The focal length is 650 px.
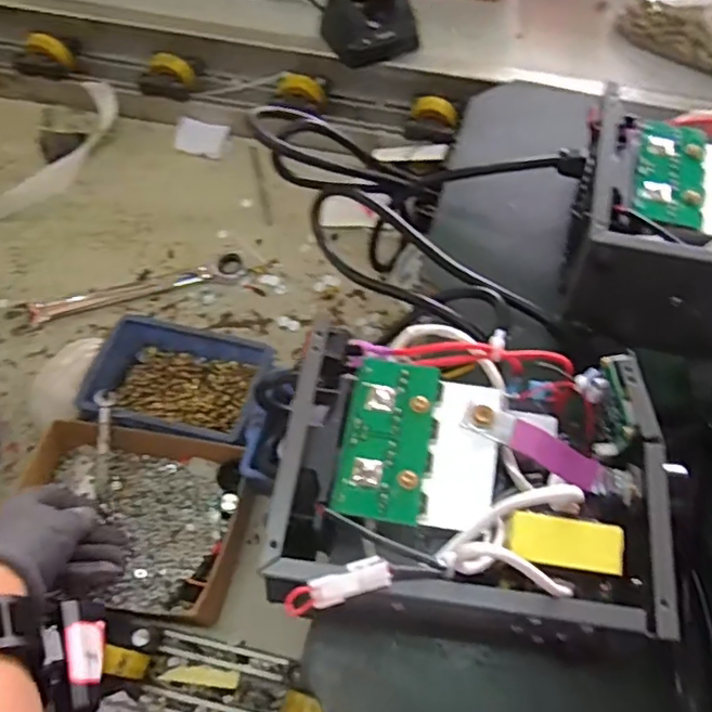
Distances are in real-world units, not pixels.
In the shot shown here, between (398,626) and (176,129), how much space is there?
580mm

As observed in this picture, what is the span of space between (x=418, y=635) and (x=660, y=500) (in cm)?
18.1

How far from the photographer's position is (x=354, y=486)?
346 mm

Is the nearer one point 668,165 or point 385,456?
point 385,456

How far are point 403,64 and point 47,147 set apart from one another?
390mm

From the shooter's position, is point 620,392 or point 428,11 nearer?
point 620,392

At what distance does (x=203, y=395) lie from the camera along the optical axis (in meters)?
0.593

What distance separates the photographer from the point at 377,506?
342mm

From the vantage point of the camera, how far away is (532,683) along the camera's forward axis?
387 millimetres

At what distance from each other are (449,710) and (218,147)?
0.598 m

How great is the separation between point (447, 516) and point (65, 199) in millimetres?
587

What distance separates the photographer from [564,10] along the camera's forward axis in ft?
2.274

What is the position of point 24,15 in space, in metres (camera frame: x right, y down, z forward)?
(-0.371, -0.385, 0.796)

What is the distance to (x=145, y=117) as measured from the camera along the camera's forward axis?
0.756 m

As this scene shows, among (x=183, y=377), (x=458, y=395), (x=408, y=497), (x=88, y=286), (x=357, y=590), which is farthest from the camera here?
(x=88, y=286)

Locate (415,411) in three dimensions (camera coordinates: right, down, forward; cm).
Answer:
(3.5, 3.2, 36.4)

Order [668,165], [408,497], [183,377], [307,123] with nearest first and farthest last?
[408,497], [668,165], [307,123], [183,377]

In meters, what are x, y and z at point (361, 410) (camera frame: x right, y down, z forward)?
(0.005, 0.031, 0.368)

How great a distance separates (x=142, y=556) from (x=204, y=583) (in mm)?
70

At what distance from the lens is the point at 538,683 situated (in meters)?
0.386

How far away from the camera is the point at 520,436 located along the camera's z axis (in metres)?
0.361

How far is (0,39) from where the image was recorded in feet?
2.559

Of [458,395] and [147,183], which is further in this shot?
[147,183]
